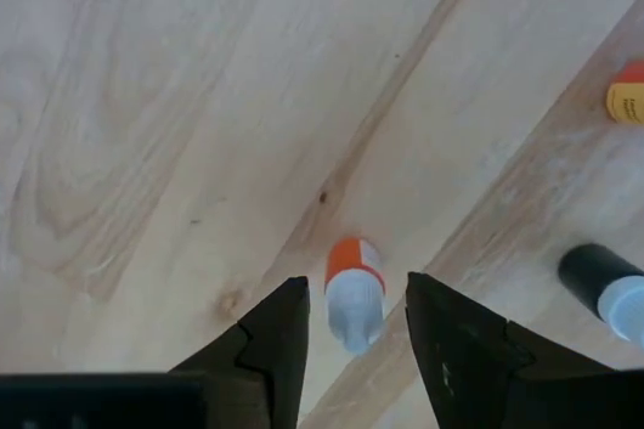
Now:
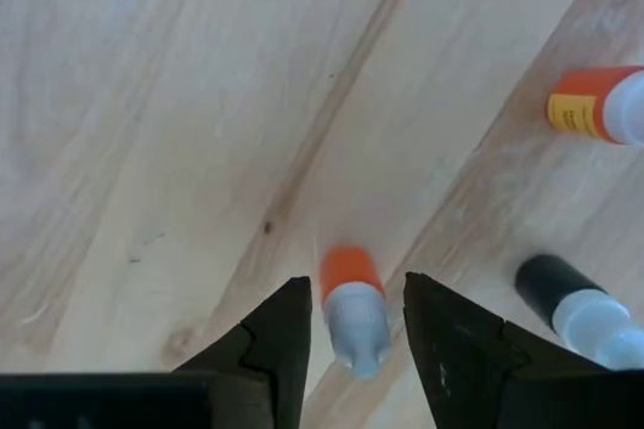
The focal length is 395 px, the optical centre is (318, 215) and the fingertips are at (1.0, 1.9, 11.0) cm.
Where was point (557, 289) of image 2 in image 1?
[602, 276]
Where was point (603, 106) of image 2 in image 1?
out of view
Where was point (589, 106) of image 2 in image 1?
out of view
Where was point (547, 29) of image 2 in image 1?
[611, 21]
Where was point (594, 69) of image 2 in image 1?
out of view
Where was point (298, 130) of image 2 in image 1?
[361, 106]
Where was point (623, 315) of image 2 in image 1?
out of view
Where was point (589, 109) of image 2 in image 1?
out of view
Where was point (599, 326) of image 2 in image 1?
out of view
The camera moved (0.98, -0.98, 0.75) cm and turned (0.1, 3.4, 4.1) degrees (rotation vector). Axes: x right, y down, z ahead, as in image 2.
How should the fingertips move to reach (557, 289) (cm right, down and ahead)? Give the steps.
In image 1: (602, 276)
Lens distortion: small
Without the rotation = (602, 276) rotated by (-0.1, -3.4, -4.1) degrees = (571, 255)
Parallax in y = 255 − 289 = -34 px
Pixels from centre = 255 − 215 = 40 px
Depth = (focal length × move down − pixels from centre × move ahead) / parallax = (395 × (-0.98) − 40 × 0.75) / (-34) = (-387.1 − 30) / (-34) = -417.1 / (-34) = 12.3 cm
Right of the camera = (x − centre x) × depth / focal length = (557 − 318) × 12.3 / 395 = 7.4 cm
Down from the camera = (y − centre y) × depth / focal length = (289 − 215) × 12.3 / 395 = 2.3 cm
From the fingertips = (right, down, depth) − fingertips = (7.4, 2.3, 12.3) − (1.0, 1.9, 11.0) = (6.4, 0.4, 1.3) cm
Between the fingers? no
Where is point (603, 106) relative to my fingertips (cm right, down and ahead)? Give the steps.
In image 1: out of view, so can't triangulate
Estimated depth ≈ 9.6 cm
Right of the camera = (x − centre x) × depth / focal length = (603 − 318) × 9.6 / 395 = 6.9 cm
Down from the camera = (y − centre y) × depth / focal length = (106 − 215) × 9.6 / 395 = -2.6 cm
From the fingertips = (right, down, depth) − fingertips = (6.9, -2.6, 9.6) − (1.0, 1.9, 11.0) = (5.9, -4.5, -1.4) cm
Between the fingers? no
